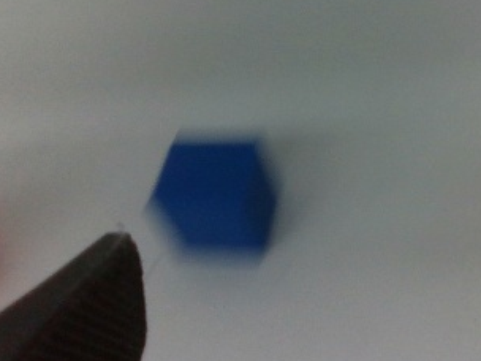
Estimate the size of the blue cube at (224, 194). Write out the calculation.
True size ≈ 6.8 cm
Endpoints: (153, 190), (275, 197)
Apparent size = sqrt((275 - 153)^2 + (197 - 190)^2) = 122 px
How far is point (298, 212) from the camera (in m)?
0.406
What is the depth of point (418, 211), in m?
0.393
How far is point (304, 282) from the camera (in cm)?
37.3
